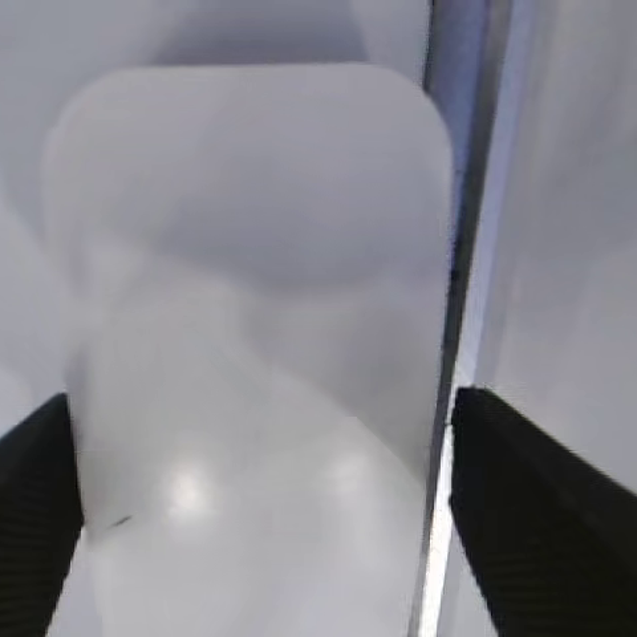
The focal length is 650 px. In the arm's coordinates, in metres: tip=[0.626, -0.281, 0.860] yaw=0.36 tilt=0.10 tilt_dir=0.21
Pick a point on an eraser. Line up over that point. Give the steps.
Eraser: at (252, 333)
Going straight down, the gripper lands at: (268, 431)
Error right in the image ~ -0.003 m
Error up in the image ~ 0.021 m
Image right, in the arm's axes = (cos(yaw), sin(yaw)) = (cos(0.36), sin(0.36)) = (0.936, 0.352)
Image up, in the arm's axes = (-sin(yaw), cos(yaw)) = (-0.352, 0.936)
Move = error right * image right + error up * image up = -0.003 * (0.936, 0.352) + 0.021 * (-0.352, 0.936) = (-0.010, 0.019) m
Target = tip + move = (0.626, -0.281) + (-0.010, 0.019) = (0.616, -0.262) m
Length of the move = sqrt((-0.010)**2 + 0.019**2) = 0.021 m
Lined up already (within 0.02 m)? 0.021 >= 0.02, so no
